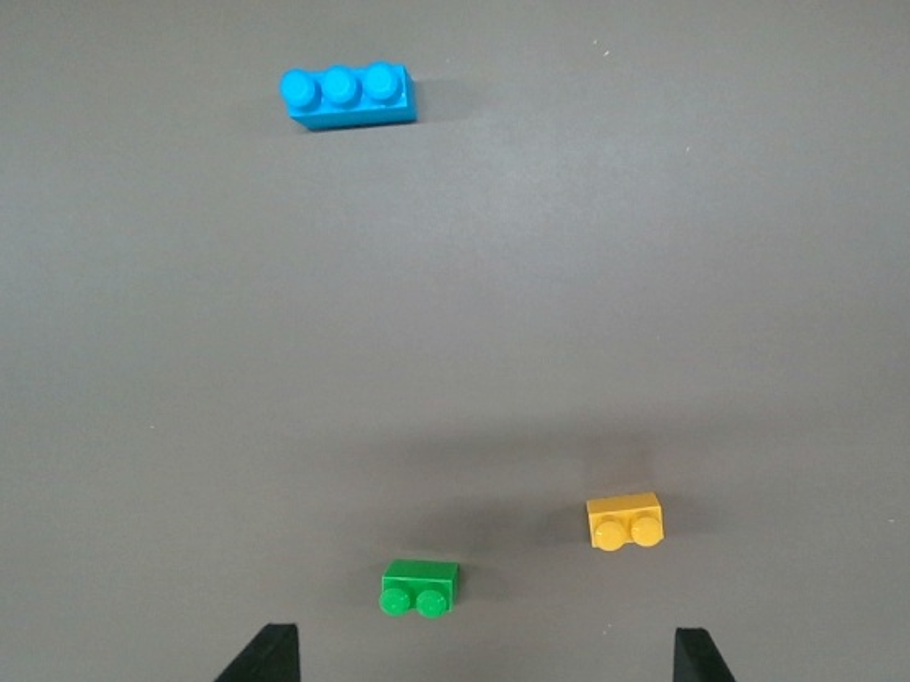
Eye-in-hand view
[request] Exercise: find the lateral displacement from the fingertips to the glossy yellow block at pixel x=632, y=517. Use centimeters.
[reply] Right: 10 cm
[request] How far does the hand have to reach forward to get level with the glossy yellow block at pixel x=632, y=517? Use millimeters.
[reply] Around 374 mm
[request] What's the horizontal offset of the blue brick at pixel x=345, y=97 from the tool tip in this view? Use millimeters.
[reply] Left: 130 mm
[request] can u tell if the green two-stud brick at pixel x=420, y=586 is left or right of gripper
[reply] Left
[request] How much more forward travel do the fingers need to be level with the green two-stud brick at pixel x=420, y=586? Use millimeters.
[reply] Around 381 mm
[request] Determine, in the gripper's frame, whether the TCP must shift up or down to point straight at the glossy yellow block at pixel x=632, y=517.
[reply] Down
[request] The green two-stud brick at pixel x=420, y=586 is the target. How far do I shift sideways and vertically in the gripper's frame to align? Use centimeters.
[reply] Left: 9 cm and down: 13 cm
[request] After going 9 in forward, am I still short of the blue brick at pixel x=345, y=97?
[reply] Yes
